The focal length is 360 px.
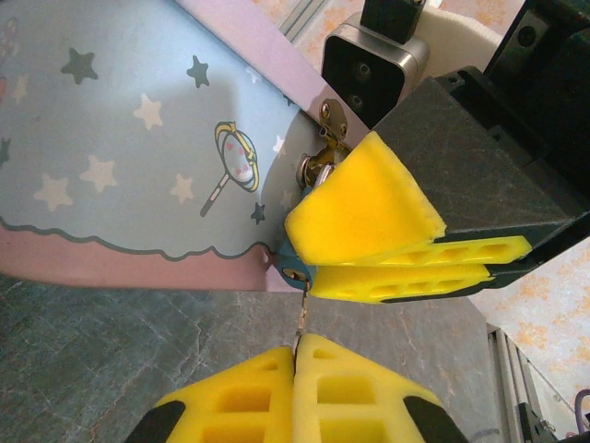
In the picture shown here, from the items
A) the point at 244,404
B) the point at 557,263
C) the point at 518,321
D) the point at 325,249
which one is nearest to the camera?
the point at 244,404

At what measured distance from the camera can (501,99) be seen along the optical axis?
109mm

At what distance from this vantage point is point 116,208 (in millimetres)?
68

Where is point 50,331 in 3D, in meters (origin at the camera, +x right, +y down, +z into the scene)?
(-0.106, 0.048, 0.158)

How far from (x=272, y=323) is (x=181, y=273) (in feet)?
0.620

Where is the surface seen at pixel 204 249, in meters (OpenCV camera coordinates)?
(-0.021, 0.007, 0.088)

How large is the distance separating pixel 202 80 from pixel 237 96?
1.1 cm

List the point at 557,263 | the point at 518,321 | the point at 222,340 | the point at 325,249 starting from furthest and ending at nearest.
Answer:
the point at 518,321 → the point at 557,263 → the point at 222,340 → the point at 325,249

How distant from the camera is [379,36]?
0.525 feet

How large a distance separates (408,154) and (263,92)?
0.041 metres

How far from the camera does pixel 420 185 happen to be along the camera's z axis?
9.0 cm

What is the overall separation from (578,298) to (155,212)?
0.781 meters

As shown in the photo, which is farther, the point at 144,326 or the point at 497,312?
the point at 497,312

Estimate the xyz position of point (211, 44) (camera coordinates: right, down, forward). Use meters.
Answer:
(-0.017, -0.039, 0.079)

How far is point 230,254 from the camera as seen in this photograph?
0.315ft

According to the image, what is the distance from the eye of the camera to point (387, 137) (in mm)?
97

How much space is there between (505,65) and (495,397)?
1.666 feet

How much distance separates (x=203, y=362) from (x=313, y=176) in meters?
0.136

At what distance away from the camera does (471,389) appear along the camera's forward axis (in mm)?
424

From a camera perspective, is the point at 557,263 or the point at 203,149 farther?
the point at 557,263

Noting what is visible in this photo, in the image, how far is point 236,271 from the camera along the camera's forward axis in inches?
3.88

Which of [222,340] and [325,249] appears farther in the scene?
[222,340]

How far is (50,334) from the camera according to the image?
0.158 m
